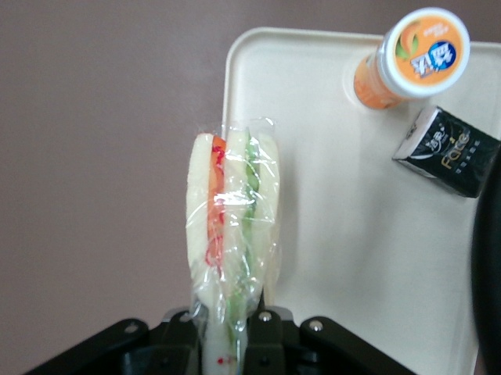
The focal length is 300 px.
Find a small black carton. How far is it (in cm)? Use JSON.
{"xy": [448, 152], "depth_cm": 25.0}
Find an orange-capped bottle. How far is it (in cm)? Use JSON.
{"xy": [411, 58], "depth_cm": 19.3}
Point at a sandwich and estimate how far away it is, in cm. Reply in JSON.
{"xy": [231, 226], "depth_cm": 13.0}
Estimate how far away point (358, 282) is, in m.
0.296
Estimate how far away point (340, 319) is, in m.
0.302
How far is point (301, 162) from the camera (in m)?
0.285
